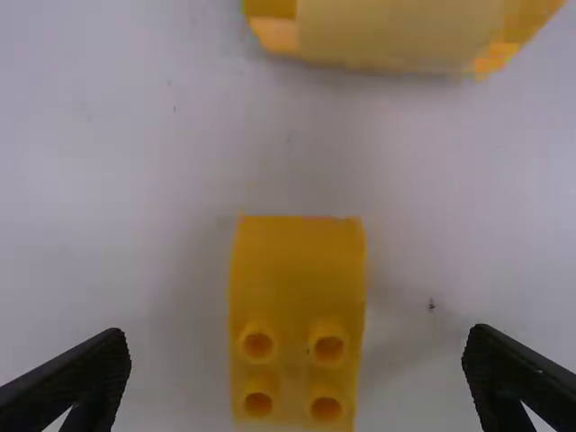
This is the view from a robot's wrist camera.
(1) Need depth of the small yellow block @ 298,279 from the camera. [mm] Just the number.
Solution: 78
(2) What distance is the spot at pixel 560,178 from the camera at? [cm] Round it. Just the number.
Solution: 9
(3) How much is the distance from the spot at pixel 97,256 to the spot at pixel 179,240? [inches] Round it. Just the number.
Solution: 1
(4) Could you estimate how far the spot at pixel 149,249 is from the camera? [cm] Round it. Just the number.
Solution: 10
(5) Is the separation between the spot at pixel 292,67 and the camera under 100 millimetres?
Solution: yes
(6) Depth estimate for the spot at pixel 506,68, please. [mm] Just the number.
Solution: 85
